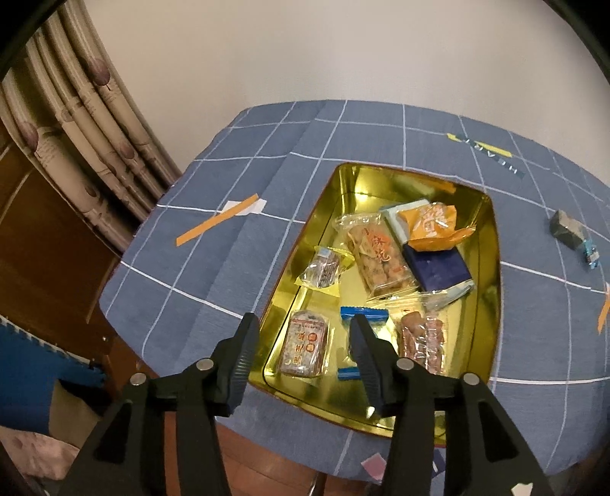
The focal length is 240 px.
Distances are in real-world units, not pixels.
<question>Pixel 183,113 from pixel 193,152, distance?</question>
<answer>I'd say 17.9 cm.</answer>
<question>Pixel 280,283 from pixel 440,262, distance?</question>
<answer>I'd say 14.9 cm.</answer>
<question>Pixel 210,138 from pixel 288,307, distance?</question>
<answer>I'd say 71.8 cm.</answer>
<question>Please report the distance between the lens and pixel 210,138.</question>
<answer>It's 67.3 cm away.</answer>
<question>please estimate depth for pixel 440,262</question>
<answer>That's 19.5 cm.</answer>
